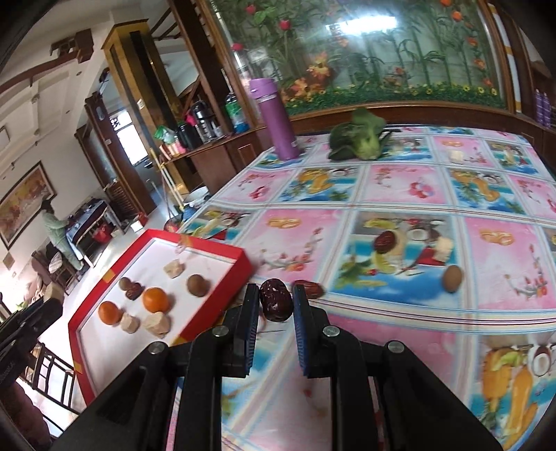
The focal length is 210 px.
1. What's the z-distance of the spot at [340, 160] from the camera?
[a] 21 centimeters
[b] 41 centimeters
b
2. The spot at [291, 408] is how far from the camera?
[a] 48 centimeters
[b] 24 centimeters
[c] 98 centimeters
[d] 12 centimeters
d
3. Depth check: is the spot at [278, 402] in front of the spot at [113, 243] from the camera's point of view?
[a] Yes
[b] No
a
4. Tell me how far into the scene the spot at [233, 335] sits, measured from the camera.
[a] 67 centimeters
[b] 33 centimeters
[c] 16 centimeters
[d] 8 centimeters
d
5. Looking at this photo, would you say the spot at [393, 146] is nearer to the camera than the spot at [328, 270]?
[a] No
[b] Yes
a
